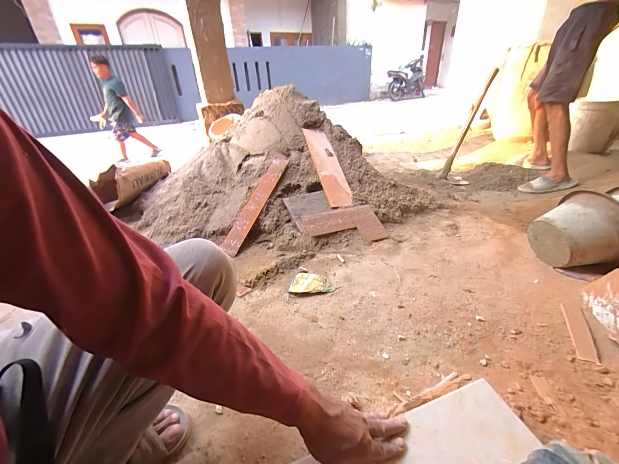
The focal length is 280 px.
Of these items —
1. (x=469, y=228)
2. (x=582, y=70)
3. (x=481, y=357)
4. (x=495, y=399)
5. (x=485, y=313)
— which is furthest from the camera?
(x=582, y=70)

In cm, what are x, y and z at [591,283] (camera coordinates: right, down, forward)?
(80.0, 14.7, 80.1)

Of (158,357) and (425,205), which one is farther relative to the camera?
(425,205)

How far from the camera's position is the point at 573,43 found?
1.608 m

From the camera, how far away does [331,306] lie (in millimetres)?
773

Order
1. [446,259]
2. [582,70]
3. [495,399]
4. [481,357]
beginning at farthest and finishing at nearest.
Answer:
[582,70]
[446,259]
[481,357]
[495,399]

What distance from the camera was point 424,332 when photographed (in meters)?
0.698

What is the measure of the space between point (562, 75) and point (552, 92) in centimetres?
9.2

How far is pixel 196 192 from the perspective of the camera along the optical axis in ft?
4.171

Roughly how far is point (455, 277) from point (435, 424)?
1.789 ft

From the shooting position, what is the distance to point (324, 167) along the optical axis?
1.272 meters

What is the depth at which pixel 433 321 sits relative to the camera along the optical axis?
726 mm

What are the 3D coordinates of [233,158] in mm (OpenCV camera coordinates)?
(-380, -367, 1405)

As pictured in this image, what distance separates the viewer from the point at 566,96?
1.706m

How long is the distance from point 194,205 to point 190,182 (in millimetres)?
185

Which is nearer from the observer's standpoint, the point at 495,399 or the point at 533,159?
the point at 495,399

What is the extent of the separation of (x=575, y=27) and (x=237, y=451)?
98.96 inches

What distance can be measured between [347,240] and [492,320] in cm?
49.1

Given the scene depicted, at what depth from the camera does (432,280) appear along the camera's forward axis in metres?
0.883

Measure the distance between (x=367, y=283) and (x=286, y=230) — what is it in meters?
0.371

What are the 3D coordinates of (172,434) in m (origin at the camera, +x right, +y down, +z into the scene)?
(-0.242, 0.357, 0.497)

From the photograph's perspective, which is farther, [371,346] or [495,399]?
[371,346]

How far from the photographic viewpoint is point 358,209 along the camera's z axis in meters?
1.140
